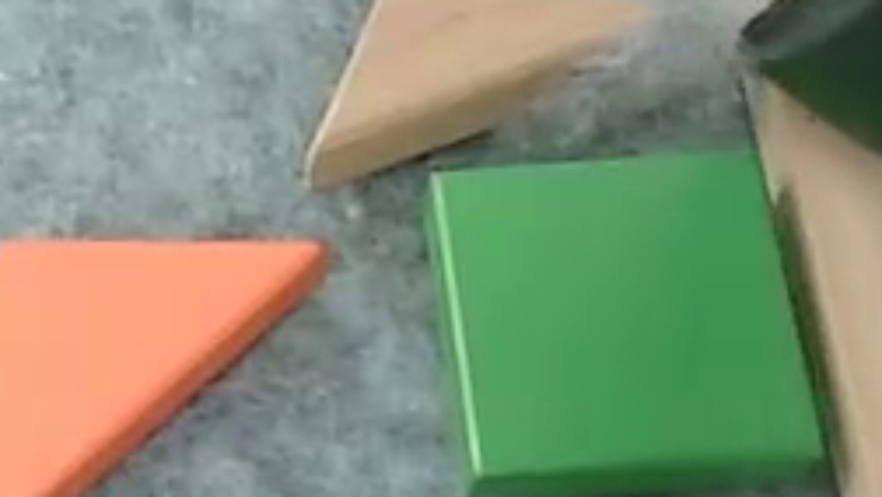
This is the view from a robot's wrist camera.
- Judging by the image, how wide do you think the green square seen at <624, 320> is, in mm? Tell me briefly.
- The green square seen at <624, 320> is approximately 33mm in width.
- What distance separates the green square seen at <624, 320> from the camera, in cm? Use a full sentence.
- The green square seen at <624, 320> has a depth from the camera of 15.4cm.
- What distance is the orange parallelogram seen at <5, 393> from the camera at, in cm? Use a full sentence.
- The orange parallelogram seen at <5, 393> appears at a camera distance of 15.7cm.
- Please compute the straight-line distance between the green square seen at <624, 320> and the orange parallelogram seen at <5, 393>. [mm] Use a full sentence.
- A string stretched from the green square seen at <624, 320> to the orange parallelogram seen at <5, 393> would measure 61mm.
